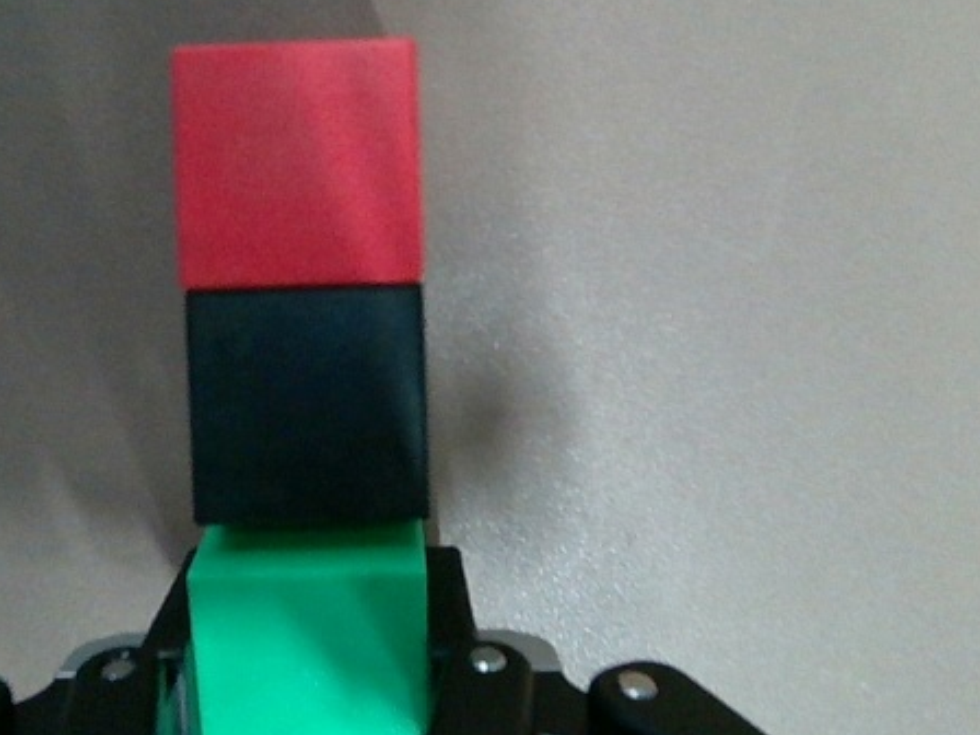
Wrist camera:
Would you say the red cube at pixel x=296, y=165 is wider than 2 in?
No.
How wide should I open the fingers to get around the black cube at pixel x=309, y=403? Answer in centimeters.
Approx. 3.4 cm.
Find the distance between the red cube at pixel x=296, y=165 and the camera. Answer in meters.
Approx. 0.117 m.
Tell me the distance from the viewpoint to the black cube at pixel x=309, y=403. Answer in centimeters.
Approx. 12.2 cm.
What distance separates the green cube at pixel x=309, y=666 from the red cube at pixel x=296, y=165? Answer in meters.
Approx. 0.070 m.
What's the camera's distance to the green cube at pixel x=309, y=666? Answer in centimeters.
Approx. 11.8 cm.
